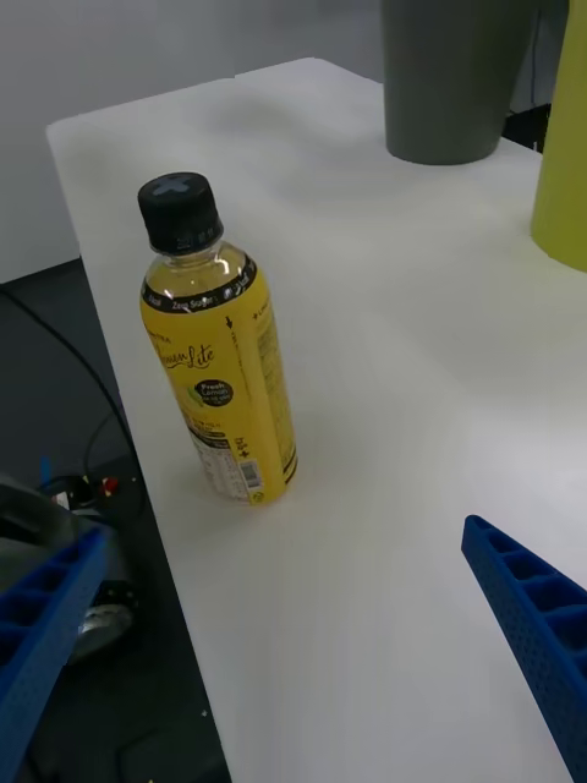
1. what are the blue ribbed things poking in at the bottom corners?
They're the fingers of the gripper.
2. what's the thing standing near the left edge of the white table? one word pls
Bottle
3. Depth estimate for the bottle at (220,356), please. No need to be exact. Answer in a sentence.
From where the picture was taken, the bottle at (220,356) is about 22 centimeters away.
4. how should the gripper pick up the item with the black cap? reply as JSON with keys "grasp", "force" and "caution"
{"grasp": "close the fingers on both sides of the body, below the cap", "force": "gentle, the plastic may flex", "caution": "keep it upright and don't knock it off the nearby table edge"}
